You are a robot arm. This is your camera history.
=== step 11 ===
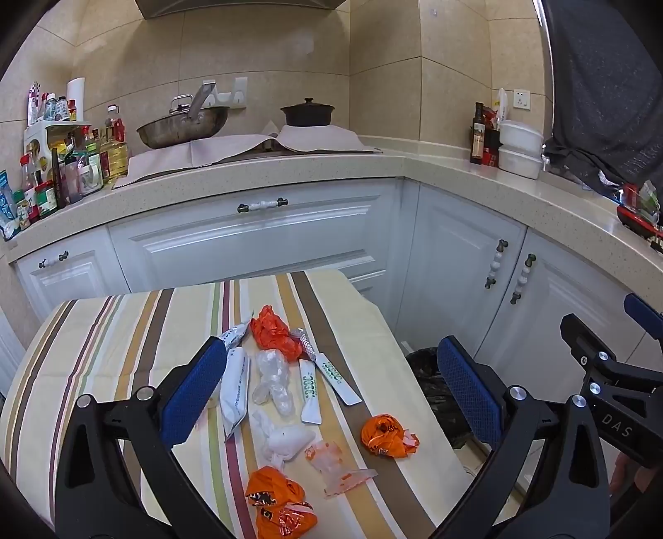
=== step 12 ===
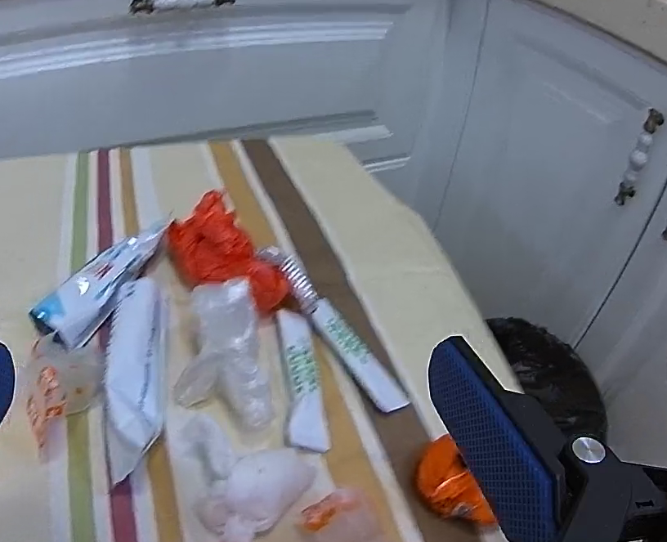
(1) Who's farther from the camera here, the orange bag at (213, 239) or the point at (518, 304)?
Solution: the point at (518, 304)
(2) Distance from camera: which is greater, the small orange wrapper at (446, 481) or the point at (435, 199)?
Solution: the point at (435, 199)
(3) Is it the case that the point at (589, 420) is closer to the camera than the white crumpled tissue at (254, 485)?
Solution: nope
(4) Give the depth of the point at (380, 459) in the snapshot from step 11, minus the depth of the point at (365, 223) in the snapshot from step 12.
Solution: -19.9 centimetres
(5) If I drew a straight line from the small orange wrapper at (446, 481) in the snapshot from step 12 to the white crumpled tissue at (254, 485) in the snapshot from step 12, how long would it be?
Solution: 9.6 centimetres
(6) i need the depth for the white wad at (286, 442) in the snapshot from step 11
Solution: 19.9 centimetres
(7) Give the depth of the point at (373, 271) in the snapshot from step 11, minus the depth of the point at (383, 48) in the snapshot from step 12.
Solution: 17.0 centimetres
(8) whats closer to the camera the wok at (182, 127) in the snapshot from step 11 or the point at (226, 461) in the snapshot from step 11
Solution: the point at (226, 461) in the snapshot from step 11
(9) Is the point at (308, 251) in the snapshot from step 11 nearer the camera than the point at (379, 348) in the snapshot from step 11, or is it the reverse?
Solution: the point at (379, 348) in the snapshot from step 11
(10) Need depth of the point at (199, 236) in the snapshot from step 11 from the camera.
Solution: 54.0 centimetres
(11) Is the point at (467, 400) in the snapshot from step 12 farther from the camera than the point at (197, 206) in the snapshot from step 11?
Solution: nope
